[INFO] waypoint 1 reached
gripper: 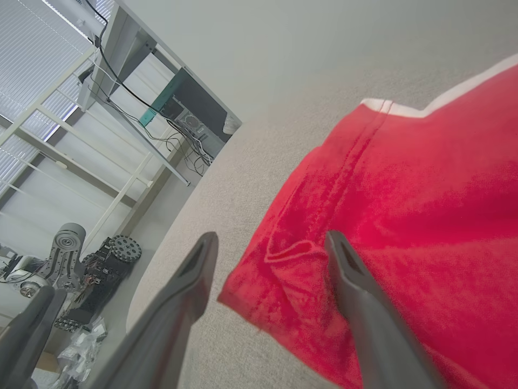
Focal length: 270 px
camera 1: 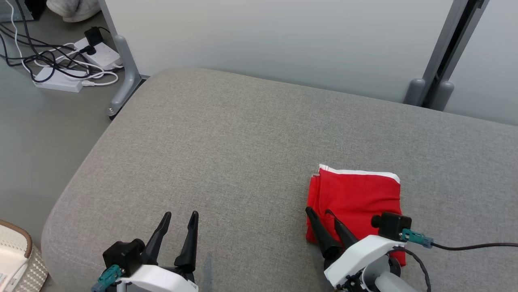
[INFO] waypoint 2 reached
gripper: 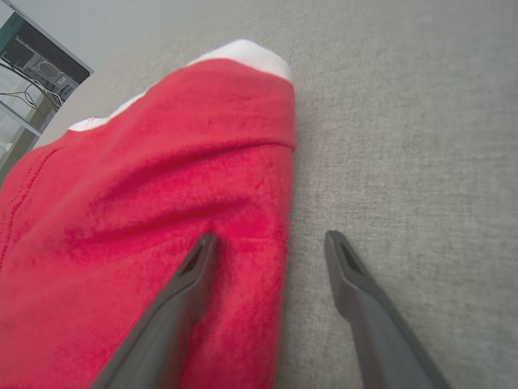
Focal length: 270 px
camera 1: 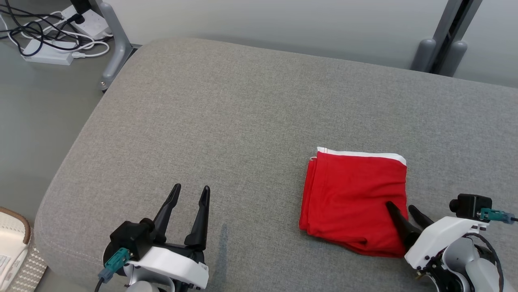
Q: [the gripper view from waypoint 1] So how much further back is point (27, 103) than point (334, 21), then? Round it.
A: That's about 120 cm.
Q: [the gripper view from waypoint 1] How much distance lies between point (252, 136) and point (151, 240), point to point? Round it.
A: I'd say 137 cm.
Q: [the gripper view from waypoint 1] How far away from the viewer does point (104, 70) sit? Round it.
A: It's 109 cm away.
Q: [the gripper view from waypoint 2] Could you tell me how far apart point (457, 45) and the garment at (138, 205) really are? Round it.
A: 14 cm
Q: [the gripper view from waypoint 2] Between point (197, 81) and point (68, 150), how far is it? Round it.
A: It comes to 9 cm.
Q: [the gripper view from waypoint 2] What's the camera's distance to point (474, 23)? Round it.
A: I'd estimate 11 cm.
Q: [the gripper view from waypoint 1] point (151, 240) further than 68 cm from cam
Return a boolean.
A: True
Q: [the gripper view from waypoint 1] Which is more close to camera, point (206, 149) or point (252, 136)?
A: The closer one is point (252, 136).
